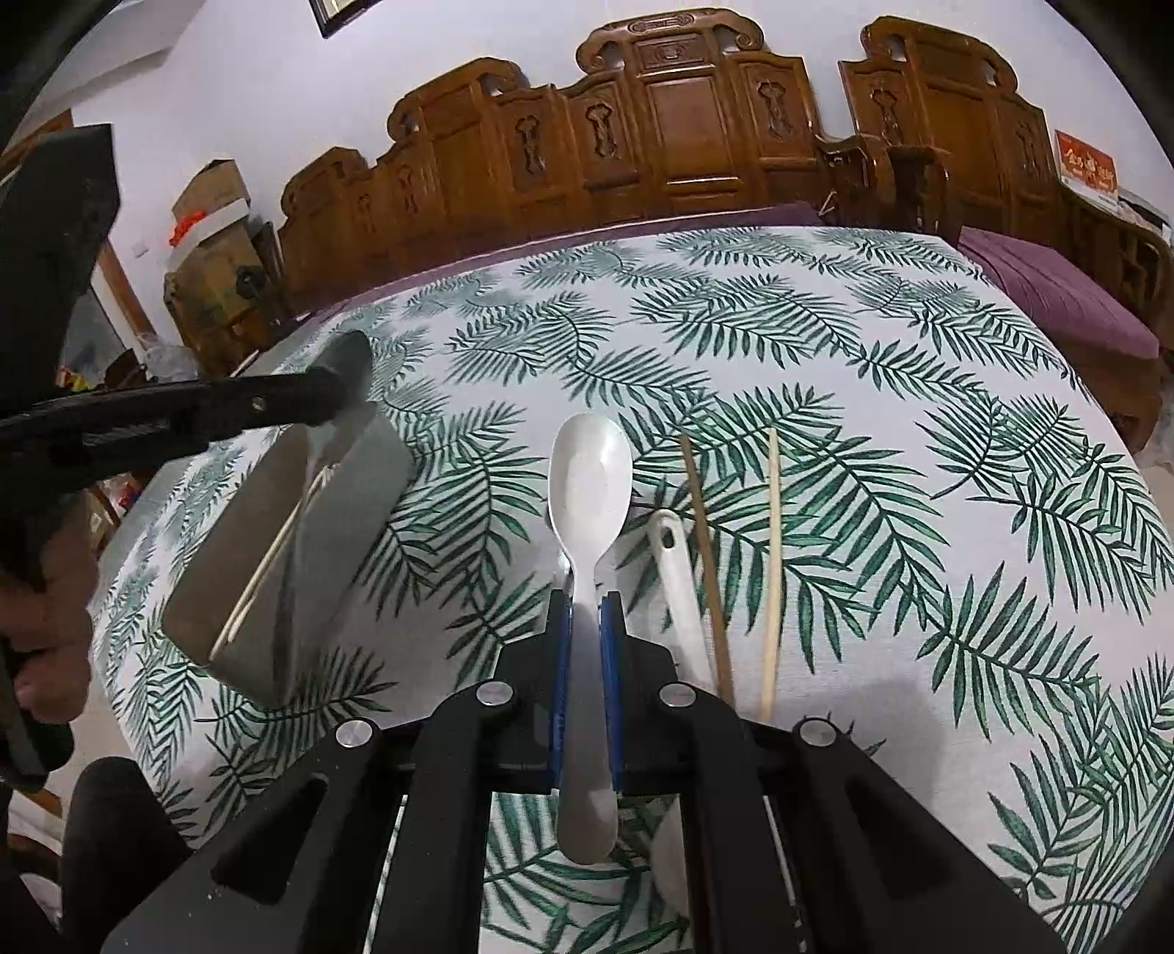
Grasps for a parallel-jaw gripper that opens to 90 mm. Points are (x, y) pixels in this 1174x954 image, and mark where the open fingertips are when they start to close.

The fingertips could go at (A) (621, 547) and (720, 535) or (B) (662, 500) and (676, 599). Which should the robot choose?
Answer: A

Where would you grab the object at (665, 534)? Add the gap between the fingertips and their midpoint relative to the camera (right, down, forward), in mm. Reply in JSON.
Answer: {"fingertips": [[636, 560], [704, 545]], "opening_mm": 31, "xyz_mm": [39, 26, 199]}

